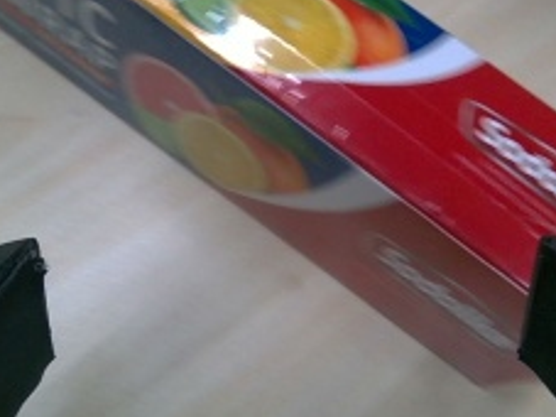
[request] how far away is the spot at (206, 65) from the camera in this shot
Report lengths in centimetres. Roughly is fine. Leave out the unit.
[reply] 13
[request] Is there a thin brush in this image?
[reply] nope
